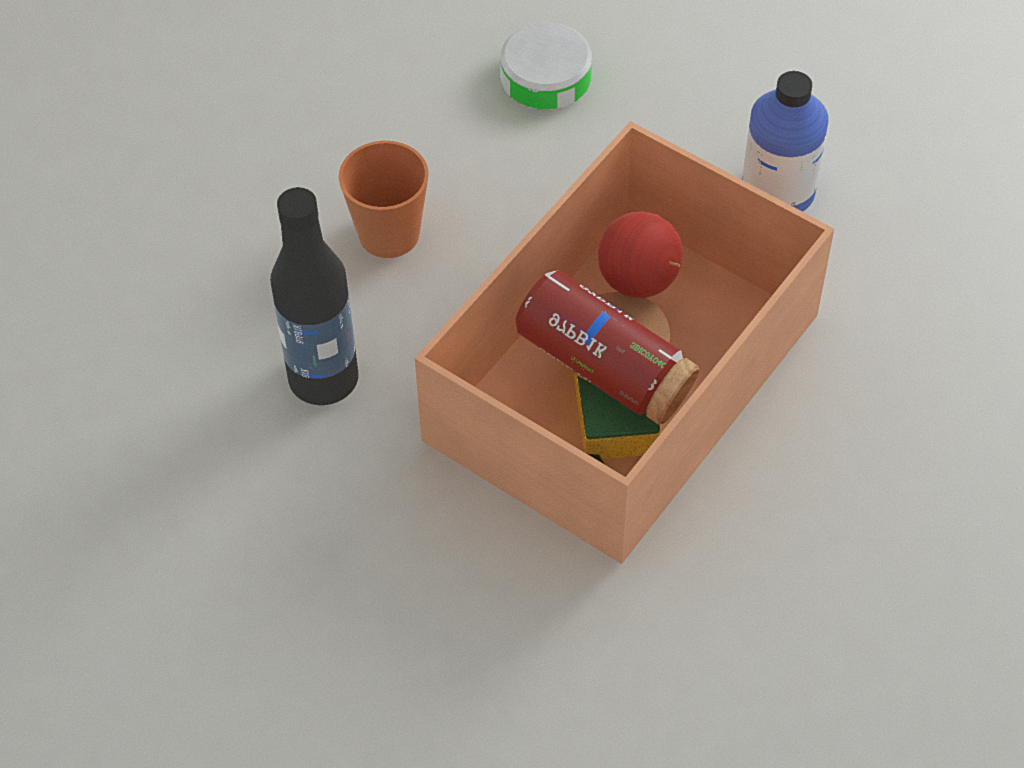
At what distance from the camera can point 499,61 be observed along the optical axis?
1912 millimetres

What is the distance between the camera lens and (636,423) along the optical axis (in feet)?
5.36

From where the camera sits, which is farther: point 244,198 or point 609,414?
point 244,198

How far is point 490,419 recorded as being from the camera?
5.149 feet

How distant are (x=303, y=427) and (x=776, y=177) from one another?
0.46m

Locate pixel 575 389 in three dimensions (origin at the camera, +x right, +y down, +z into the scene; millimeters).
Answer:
(53, 5, 1698)

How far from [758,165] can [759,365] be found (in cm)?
20.2

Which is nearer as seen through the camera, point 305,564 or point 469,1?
point 305,564

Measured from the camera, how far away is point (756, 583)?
159.7 centimetres

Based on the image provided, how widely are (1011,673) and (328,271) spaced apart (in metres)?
0.61

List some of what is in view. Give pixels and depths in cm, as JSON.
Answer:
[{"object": "can", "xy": [546, 66], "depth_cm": 186.0}]

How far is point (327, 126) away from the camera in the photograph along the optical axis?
73.55 inches

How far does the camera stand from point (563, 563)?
160.8 cm

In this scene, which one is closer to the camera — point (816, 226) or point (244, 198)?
point (816, 226)

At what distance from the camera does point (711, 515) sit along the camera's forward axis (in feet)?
5.35

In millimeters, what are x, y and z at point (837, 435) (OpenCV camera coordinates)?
(269, 43, 1674)

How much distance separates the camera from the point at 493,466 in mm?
1625

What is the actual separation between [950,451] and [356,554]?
494mm
